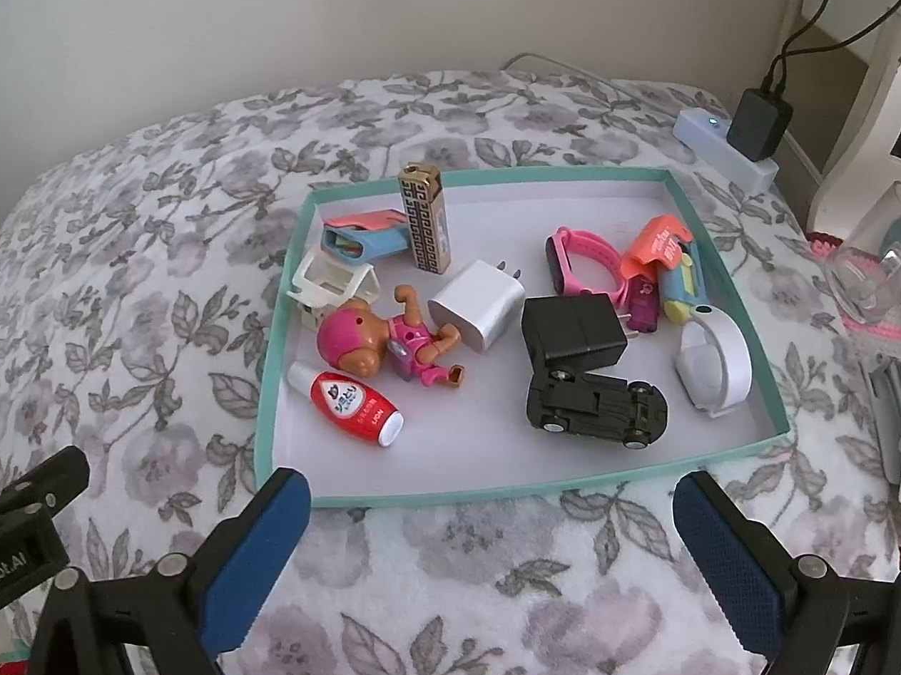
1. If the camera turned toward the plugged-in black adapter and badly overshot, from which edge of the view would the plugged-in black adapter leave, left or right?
left
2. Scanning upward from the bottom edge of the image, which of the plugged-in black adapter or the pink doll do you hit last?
the plugged-in black adapter
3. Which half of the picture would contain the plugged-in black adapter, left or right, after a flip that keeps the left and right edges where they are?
right
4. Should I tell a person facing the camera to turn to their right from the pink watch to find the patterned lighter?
yes
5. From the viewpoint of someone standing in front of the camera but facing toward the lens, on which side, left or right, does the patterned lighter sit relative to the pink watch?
right
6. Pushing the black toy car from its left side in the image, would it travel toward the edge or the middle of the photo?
the edge
